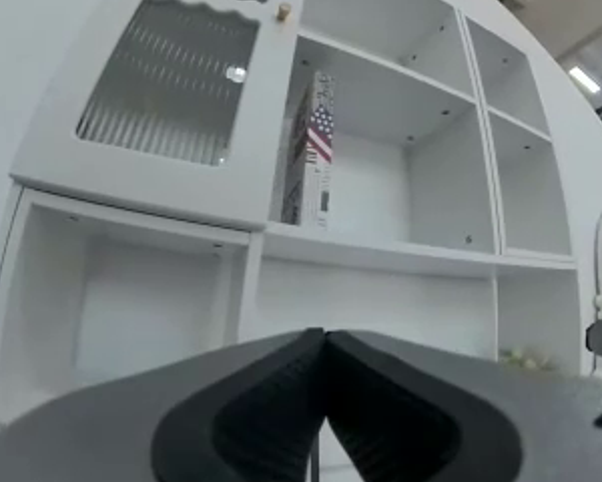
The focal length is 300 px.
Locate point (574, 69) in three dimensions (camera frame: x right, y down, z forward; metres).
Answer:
(5.443, -3.212, 3.973)

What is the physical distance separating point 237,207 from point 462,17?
75.0 centimetres

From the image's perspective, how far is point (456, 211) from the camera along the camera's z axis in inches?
21.96

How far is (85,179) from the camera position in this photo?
29.0 centimetres

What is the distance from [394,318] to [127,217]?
56.4 cm

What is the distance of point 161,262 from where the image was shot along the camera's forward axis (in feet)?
1.76

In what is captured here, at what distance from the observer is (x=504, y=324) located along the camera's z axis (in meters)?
0.72

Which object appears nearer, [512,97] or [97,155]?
[97,155]

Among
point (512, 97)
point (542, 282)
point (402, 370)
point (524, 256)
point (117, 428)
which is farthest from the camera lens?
point (512, 97)

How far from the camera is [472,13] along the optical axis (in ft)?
3.37

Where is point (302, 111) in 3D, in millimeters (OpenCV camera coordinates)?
(-1, -213, 468)

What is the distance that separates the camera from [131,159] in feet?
1.00

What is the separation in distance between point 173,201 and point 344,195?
1.397ft

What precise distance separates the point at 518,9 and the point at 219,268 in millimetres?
6996

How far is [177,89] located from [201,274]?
1.084 ft

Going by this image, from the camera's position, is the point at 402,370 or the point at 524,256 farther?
the point at 524,256

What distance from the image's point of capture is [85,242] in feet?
1.57

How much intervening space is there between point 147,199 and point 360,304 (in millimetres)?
477

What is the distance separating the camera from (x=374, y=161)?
70.2 centimetres

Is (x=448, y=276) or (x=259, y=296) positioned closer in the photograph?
(x=259, y=296)

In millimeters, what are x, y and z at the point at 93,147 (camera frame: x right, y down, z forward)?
(-235, -96, 295)

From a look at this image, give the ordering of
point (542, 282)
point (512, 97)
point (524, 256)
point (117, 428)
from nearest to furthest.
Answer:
point (117, 428)
point (524, 256)
point (542, 282)
point (512, 97)

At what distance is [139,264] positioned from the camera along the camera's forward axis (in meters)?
0.52
